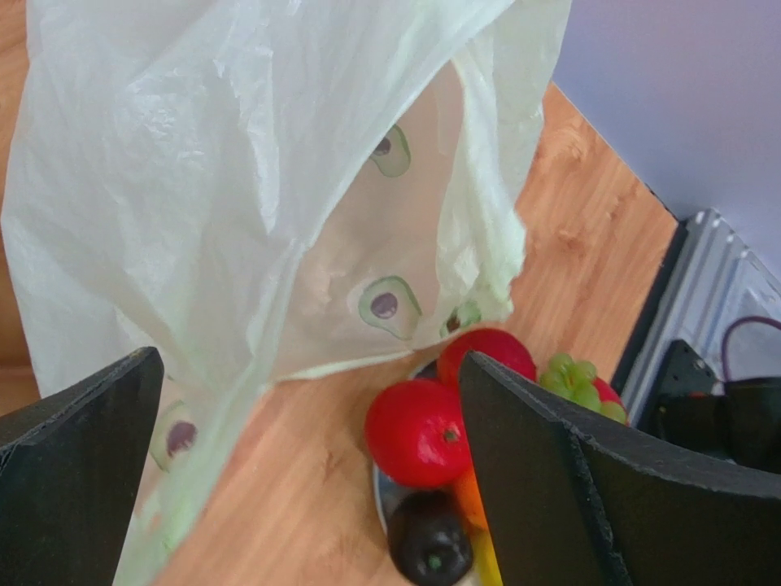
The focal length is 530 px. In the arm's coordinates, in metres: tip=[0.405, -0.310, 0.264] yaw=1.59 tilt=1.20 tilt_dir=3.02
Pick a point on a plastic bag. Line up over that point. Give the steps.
Plastic bag: at (180, 237)
Spot straight below the gripper: (244, 393)
Error right in the image: about -0.033 m
Error up in the image: about 0.060 m
Image right, in the arm's axes = (cos(yaw), sin(yaw)) = (cos(1.59), sin(1.59)) = (-0.019, 1.000)
Image up, in the arm's axes = (-sin(yaw), cos(yaw)) = (-1.000, -0.019)
Move = error right * image right + error up * image up = -0.033 * (-0.019, 1.000) + 0.060 * (-1.000, -0.019) = (-0.059, -0.034) m
Goal = tip + move = (0.405, -0.310) + (-0.059, -0.034) = (0.346, -0.344) m
Distance to move = sqrt((-0.059)^2 + (-0.034)^2) = 0.068 m
Already lined up (within 0.02 m)? 0.068 >= 0.02, so no
